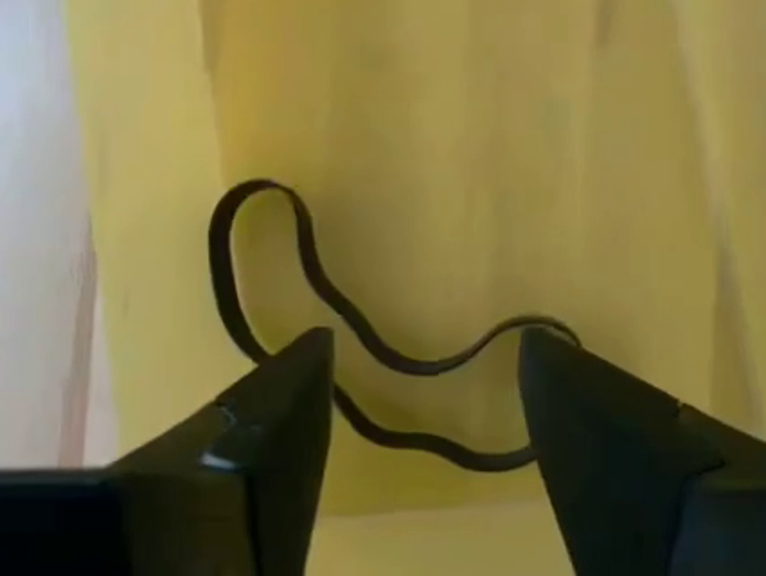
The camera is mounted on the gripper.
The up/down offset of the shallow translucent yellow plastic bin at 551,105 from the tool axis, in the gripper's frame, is 3.6 centimeters up.
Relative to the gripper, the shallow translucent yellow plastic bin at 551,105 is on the right.
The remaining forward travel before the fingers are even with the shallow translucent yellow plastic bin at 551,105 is 10.9 centimeters.
